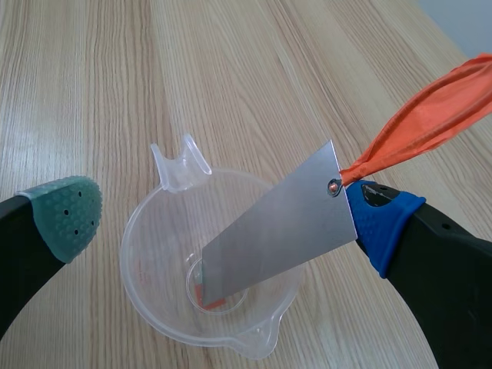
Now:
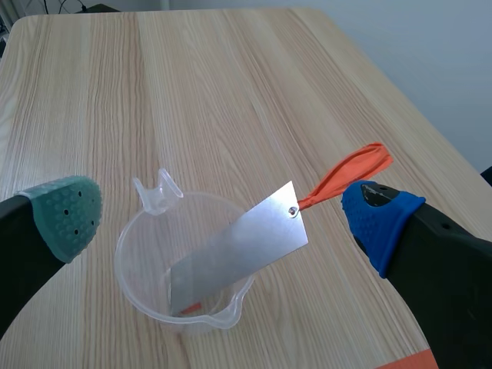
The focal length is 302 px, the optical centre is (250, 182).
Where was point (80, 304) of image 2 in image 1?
[85, 297]
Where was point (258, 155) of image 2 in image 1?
[287, 119]
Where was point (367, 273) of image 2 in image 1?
hidden
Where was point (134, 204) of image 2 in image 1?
[143, 176]
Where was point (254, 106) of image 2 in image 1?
[280, 59]
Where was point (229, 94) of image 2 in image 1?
[251, 45]
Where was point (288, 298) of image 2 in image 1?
[327, 293]
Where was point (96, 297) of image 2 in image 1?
[104, 288]
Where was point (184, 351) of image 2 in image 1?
[208, 354]
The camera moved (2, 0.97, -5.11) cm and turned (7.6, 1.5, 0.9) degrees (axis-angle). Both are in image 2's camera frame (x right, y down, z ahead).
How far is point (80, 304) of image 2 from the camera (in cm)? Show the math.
In image 1: (85, 297)
Lens distortion: small
With the camera's turn undone = (85, 297) rotated by (-7.6, -1.5, -0.9) degrees = (66, 351)
Disparity in y = 351 - 304 = 47 px
Pixels from centre = 351 - 182 = 169 px
Depth = (focal length × move down - pixels from centre × move ahead) / disparity = (302 × 0.97 - 169 × (-5.11)) / 47 = (292.94 - (-863.59)) / 47 = 1156.53 / 47 = 24.6 cm
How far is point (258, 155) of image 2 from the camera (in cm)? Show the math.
In image 1: (287, 119)
Lens distortion: small
With the camera's turn undone = (287, 119) rotated by (-7.6, -1.5, -0.9) degrees = (278, 160)
Disparity in x = 278 - 258 = 20 px
Pixels from centre = 278 - 250 = 28 px
Depth = (focal length × move right - pixels from centre × move ahead) / disparity = (302 × 2 - 28 × (-5.11)) / 20 = (604 - (-143.08)) / 20 = 747.08 / 20 = 37.4 cm
